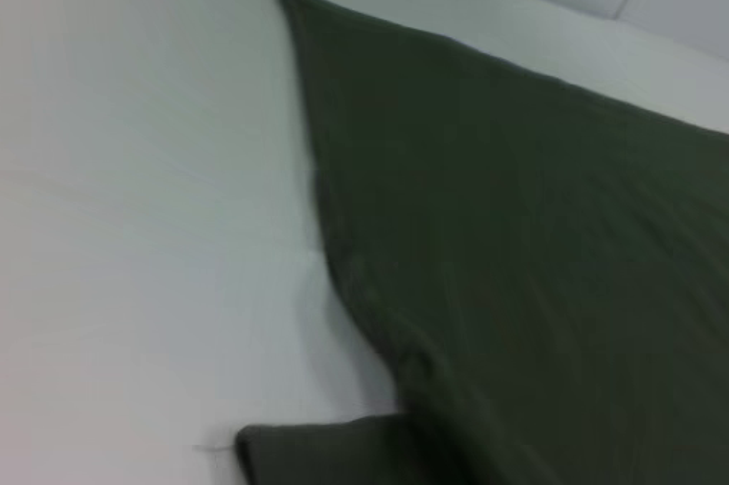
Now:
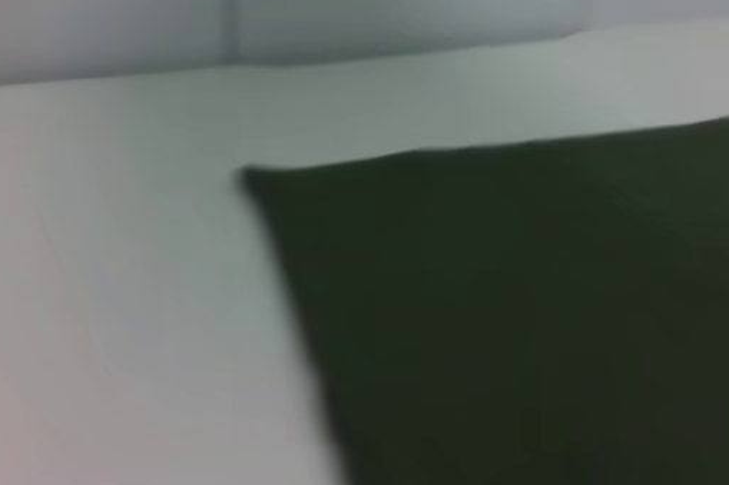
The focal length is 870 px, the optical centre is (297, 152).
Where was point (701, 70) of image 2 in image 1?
[719, 94]
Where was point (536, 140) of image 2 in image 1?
[558, 80]
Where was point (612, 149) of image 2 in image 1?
[624, 115]
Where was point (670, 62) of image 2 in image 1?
[694, 76]
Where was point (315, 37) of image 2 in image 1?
out of view
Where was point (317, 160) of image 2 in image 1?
[352, 10]
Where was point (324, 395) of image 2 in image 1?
[312, 177]
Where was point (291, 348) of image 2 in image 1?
[291, 133]
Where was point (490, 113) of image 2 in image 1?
[522, 43]
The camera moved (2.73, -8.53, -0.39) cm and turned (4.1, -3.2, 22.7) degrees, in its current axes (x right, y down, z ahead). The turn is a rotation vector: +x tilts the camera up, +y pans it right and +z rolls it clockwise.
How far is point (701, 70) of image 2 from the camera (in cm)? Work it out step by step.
Same point in image 1: (719, 94)
Lens distortion: small
Without the rotation = (719, 94) rotated by (-4.1, 3.2, -22.7) degrees = (731, -17)
Disparity in y = -17 - 70 = -87 px
Pixels from centre = -17 - 152 = -169 px
Depth = (focal length * move down - pixels from centre * move ahead) / disparity = (870 * (-8.53) - (-169) * (-0.39)) / (-87) = (-7421.1 - 65.91) / (-87) = -7487.01 / (-87) = 86.1 cm
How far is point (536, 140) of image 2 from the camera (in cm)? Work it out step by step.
Same point in image 1: (558, 80)
Lens distortion: small
Without the rotation = (558, 80) rotated by (-4.1, 3.2, -22.7) degrees = (572, 35)
Disparity in y = 35 - 140 = -105 px
Pixels from centre = 35 - 152 = -117 px
Depth = (focal length * move down - pixels from centre * move ahead) / disparity = (870 * (-8.53) - (-117) * (-0.39)) / (-105) = (-7421.1 - 45.63) / (-105) = -7466.73 / (-105) = 71.1 cm
